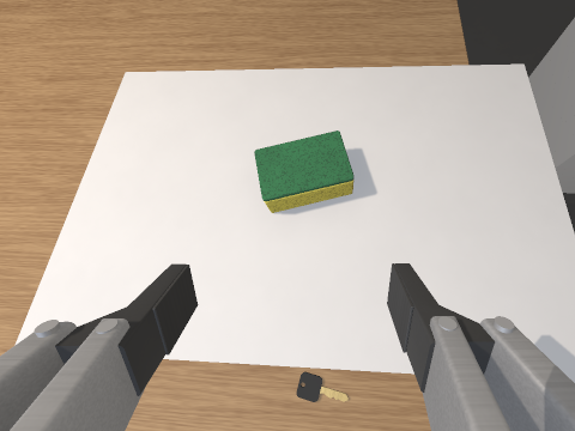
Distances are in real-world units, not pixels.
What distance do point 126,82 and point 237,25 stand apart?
192mm

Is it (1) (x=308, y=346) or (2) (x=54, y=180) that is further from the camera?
(2) (x=54, y=180)

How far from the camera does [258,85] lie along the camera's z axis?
0.404m

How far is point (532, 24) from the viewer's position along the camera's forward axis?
4.867 ft

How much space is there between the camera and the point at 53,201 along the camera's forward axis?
39.1cm

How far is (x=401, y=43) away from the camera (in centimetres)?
38.7

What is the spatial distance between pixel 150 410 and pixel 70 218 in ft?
0.799

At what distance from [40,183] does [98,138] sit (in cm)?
9.0

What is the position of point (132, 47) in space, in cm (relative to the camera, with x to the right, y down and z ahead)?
(-23.9, -26.9, 48.1)

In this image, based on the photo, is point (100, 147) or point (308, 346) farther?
point (100, 147)

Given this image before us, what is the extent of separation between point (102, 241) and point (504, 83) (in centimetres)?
54.4

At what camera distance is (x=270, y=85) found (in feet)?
1.313

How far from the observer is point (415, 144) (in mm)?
323

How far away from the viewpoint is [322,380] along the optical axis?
25.4 cm

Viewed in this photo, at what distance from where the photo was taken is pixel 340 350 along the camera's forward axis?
0.850ft

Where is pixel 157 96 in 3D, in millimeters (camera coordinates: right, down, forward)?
(-180, -172, 430)
